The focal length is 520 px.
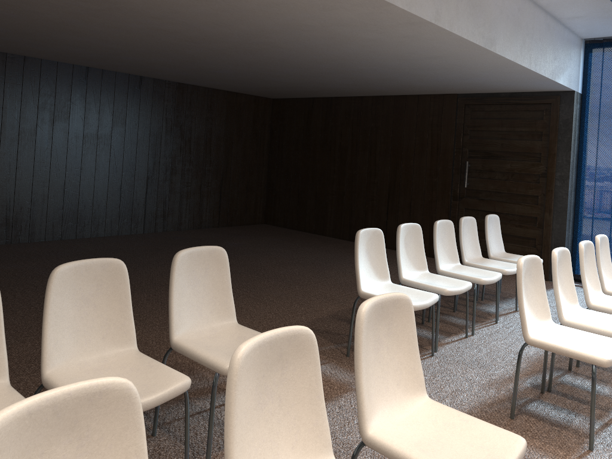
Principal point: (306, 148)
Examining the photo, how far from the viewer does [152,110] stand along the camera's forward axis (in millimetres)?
8293

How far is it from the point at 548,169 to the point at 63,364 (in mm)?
6251

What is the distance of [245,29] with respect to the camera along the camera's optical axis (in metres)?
4.49

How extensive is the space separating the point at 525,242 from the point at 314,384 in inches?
240

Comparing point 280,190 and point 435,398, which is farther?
point 280,190

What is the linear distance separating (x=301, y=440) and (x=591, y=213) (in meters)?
6.24

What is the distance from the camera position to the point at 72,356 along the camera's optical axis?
7.36 ft

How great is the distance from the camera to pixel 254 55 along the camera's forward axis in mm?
5681

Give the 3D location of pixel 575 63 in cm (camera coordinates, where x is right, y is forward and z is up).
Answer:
(340, 662, 107)

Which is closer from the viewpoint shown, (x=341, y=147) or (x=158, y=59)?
(x=158, y=59)

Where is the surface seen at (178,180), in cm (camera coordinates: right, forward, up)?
(-212, 872, -54)

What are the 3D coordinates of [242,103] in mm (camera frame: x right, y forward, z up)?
(-1168, 9700, 832)

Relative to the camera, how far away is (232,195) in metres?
9.60

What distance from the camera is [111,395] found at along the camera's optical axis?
3.93 ft

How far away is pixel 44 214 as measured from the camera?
7.13 metres

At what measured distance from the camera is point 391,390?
206 cm

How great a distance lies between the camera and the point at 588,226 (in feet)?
21.9

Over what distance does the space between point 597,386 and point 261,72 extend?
195 inches

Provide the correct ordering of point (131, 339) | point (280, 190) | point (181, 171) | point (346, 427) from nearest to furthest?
point (131, 339) < point (346, 427) < point (181, 171) < point (280, 190)

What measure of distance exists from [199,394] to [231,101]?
6.88 m

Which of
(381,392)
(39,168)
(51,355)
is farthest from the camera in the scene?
(39,168)

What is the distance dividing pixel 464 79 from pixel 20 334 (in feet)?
17.1

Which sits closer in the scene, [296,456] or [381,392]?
[296,456]
